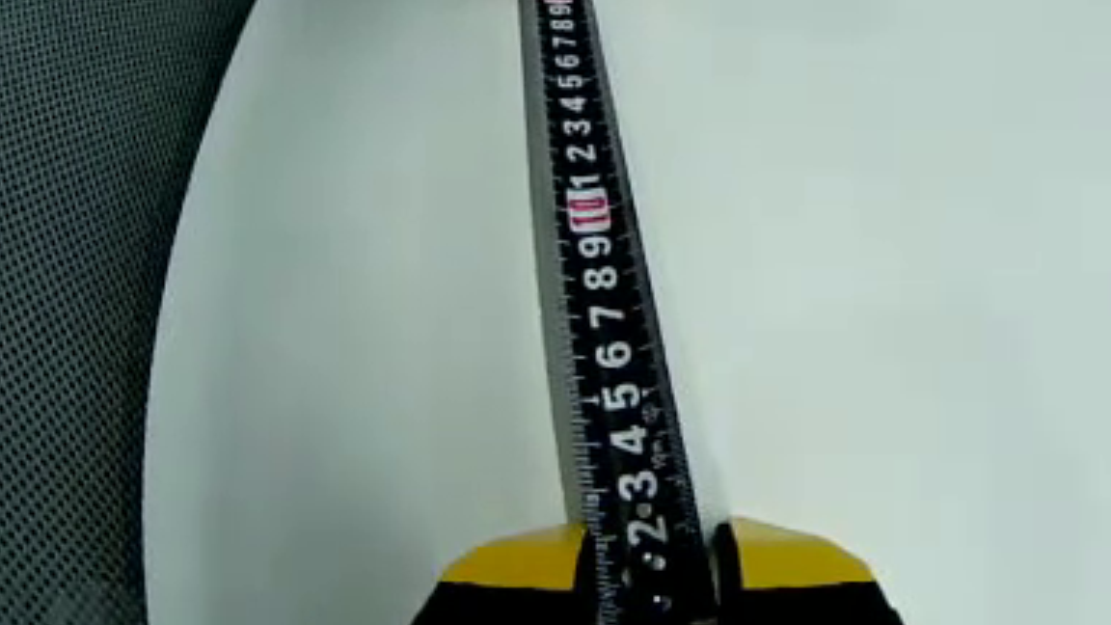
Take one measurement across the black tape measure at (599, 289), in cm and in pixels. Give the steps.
Actual span ≈ 2.4 cm
Edge pixels: (549, 300), (645, 281)
Apparent span = sqrt((645 - 549)^2 + (300 - 281)^2) = 98 px
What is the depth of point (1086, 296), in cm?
15.6
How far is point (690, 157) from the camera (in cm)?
18.4
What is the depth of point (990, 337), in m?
0.15
